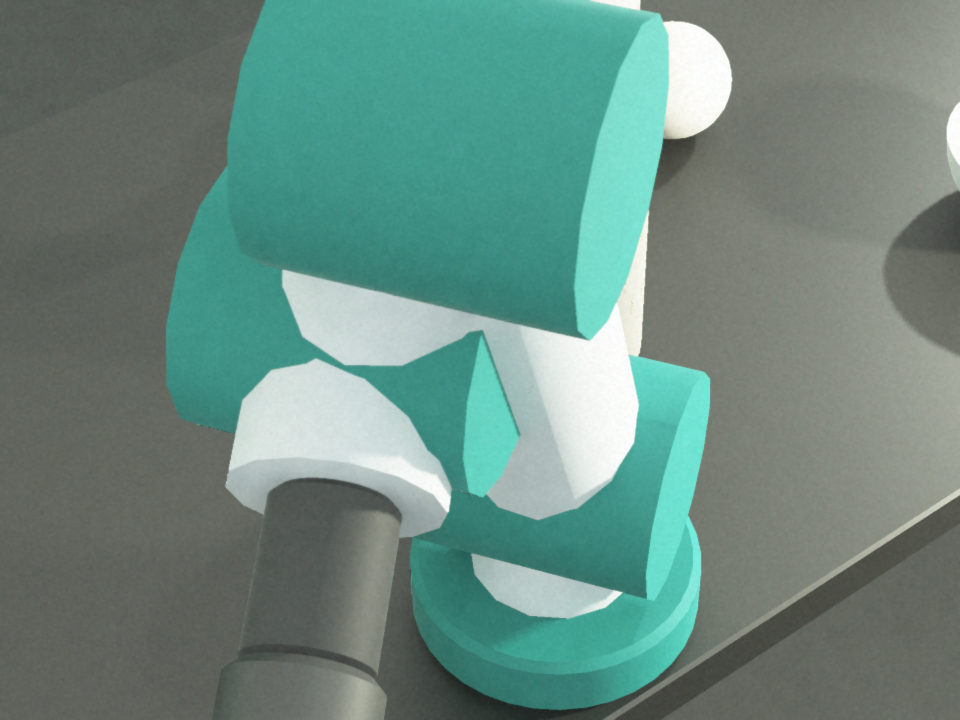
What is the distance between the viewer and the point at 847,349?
1.150 m

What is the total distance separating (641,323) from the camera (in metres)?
1.132

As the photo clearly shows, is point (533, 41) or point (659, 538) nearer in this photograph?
point (533, 41)

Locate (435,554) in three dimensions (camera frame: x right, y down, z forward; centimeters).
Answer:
(-2.1, 9.2, 100.8)

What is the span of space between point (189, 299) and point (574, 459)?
186mm

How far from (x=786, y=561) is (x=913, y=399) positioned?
5.27 inches

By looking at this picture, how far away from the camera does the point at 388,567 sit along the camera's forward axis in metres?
0.747

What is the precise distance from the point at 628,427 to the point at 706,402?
3.74 inches

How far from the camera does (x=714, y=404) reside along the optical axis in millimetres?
1123

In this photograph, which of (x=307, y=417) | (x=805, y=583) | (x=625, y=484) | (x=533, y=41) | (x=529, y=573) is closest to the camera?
(x=533, y=41)

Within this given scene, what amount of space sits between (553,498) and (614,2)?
46.9 centimetres

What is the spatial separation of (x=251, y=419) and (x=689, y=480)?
0.287 meters

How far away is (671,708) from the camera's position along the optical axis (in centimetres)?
101.6

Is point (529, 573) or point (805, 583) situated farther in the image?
point (805, 583)

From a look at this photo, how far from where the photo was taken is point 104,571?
41.28 inches

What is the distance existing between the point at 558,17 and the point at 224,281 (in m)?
0.171

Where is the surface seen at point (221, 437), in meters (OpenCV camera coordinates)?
(-0.135, 0.040, 1.111)

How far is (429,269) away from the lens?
659 mm

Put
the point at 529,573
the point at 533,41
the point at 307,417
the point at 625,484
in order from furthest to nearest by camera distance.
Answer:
the point at 529,573 → the point at 625,484 → the point at 307,417 → the point at 533,41

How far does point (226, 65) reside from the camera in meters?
1.334

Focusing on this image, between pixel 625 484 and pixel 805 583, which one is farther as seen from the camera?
pixel 805 583

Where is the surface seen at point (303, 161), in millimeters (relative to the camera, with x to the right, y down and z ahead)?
(-54, -60, 650)

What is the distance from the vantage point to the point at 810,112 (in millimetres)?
1294
